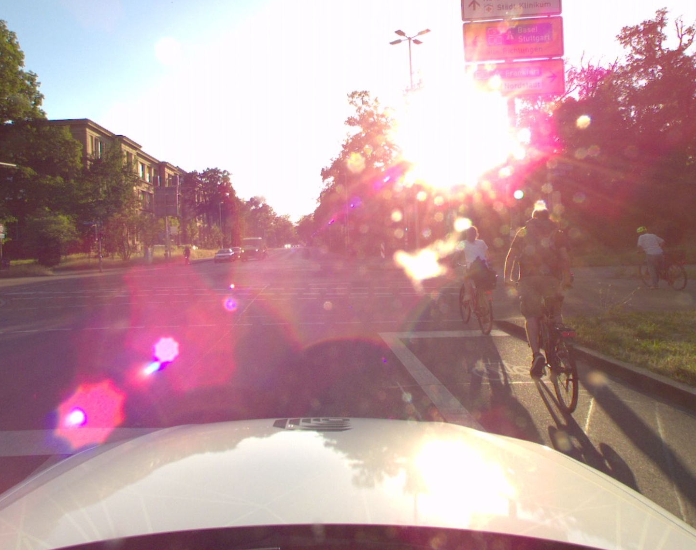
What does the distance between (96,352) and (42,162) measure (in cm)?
5522

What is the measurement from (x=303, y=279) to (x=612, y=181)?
95.8 ft

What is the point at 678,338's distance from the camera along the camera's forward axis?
6852 millimetres

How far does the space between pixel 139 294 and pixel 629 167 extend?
3849 centimetres

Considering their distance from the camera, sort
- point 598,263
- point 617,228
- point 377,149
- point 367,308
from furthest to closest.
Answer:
1. point 377,149
2. point 617,228
3. point 598,263
4. point 367,308

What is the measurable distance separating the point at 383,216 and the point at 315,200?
10089 millimetres

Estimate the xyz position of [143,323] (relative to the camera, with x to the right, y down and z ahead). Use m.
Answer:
(-4.19, 0.96, 9.23)

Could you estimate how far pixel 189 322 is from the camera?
30.0 feet

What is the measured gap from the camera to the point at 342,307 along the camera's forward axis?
11160mm

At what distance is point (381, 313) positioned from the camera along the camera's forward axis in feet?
33.3

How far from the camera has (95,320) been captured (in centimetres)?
959

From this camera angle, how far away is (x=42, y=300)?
1476cm

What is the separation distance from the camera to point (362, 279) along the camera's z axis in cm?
1899

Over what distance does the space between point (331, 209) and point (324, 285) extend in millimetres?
36674

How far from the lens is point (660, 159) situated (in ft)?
123

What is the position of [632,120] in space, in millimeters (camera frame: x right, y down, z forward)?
(22346, -12200, 38859)

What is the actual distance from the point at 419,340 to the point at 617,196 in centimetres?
3888

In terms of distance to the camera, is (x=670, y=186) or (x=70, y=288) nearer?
(x=70, y=288)

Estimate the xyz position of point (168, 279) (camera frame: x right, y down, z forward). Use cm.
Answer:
(-844, 23, 2111)

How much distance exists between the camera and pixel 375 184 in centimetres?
4903

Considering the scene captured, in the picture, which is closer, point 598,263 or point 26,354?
point 26,354

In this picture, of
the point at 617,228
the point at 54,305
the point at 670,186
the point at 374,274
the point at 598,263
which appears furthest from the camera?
the point at 617,228

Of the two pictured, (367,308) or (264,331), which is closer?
(264,331)
